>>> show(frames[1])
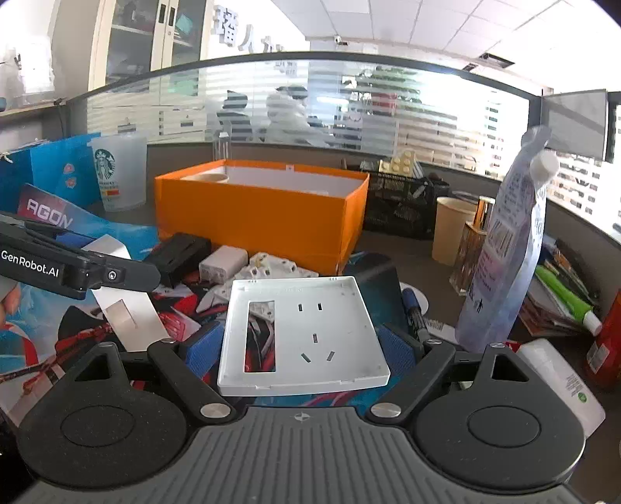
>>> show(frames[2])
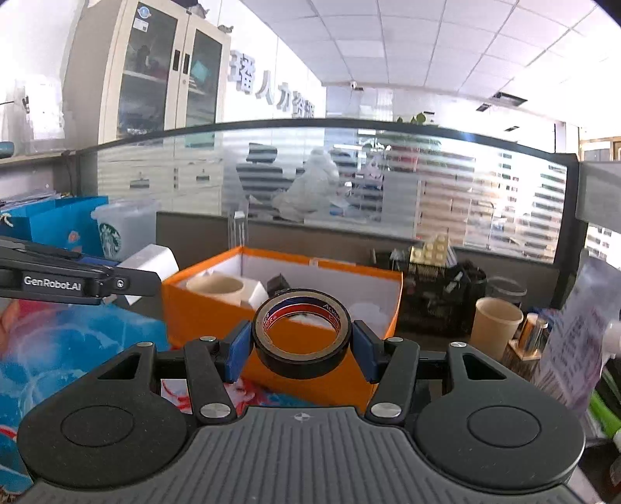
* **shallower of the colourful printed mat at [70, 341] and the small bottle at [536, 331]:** small bottle
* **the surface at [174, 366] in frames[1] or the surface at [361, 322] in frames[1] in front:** surface at [174, 366] in frames[1]
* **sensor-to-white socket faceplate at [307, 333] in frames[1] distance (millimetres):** 144
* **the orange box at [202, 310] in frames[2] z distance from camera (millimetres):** 325
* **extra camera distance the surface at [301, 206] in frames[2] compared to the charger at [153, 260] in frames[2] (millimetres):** 388
